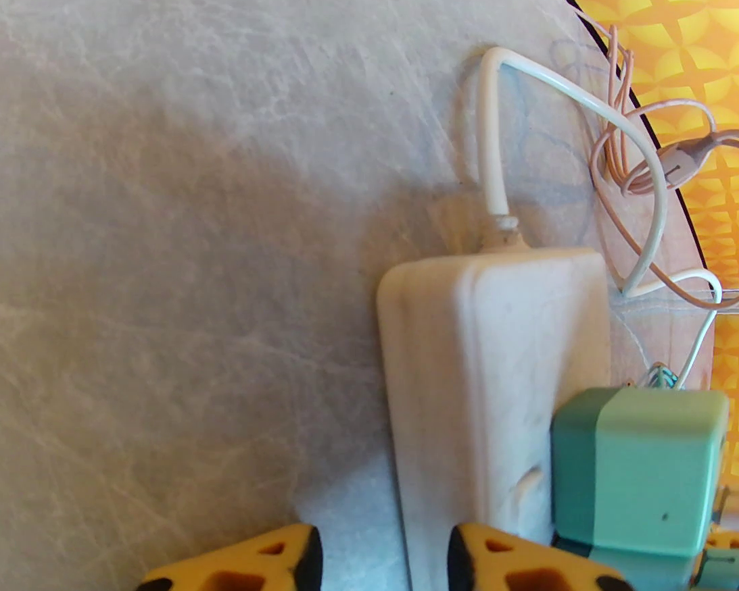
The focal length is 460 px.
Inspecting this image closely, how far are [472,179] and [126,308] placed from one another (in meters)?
0.108

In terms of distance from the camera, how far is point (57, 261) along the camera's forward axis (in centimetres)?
6.4

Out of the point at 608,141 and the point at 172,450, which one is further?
the point at 608,141

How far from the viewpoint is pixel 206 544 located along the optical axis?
0.079m

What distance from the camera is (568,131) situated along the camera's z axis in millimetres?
194

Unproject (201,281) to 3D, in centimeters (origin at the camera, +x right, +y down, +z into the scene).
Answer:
(-3.2, -0.3, 8.3)

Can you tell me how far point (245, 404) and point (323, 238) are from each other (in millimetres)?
40

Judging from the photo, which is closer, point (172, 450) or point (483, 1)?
point (172, 450)

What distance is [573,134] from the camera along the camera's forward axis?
0.197 meters

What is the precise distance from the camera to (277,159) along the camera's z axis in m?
0.094

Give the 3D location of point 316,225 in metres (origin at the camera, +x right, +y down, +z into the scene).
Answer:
(-0.012, -0.016, 0.100)

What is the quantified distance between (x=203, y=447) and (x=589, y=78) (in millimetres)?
275

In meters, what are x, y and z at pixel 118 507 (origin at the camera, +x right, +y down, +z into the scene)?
(-0.048, 0.040, 0.068)

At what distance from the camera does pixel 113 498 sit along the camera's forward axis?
0.222 feet

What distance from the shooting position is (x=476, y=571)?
2.59 inches

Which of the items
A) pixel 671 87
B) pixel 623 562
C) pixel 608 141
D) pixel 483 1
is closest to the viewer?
pixel 623 562

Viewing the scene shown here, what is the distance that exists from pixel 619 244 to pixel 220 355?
0.758 ft

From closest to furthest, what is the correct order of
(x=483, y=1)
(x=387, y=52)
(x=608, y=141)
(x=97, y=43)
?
(x=97, y=43)
(x=387, y=52)
(x=483, y=1)
(x=608, y=141)

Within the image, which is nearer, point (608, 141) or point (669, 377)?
point (608, 141)

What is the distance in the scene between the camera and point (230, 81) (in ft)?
0.284

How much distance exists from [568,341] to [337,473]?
0.067m

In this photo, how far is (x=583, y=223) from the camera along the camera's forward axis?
0.645 ft

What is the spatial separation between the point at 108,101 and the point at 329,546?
11.1cm
